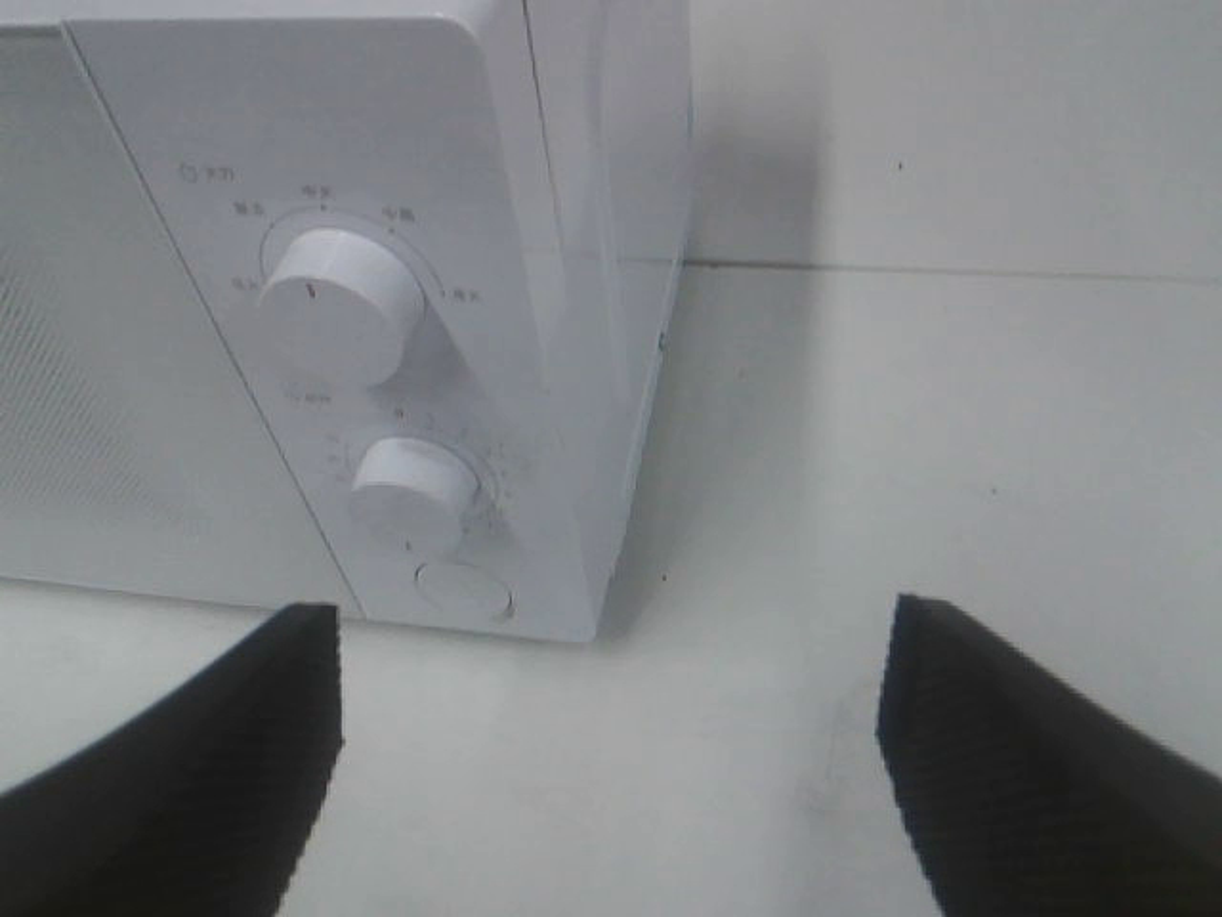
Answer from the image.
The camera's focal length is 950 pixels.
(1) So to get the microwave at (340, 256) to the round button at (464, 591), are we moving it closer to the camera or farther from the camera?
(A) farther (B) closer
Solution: A
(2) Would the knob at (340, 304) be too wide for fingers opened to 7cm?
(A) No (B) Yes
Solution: A
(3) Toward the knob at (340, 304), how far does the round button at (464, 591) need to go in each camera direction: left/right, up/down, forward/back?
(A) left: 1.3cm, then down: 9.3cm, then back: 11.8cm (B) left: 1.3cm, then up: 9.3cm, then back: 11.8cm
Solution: B
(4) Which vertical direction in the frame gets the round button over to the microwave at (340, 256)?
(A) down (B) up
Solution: B
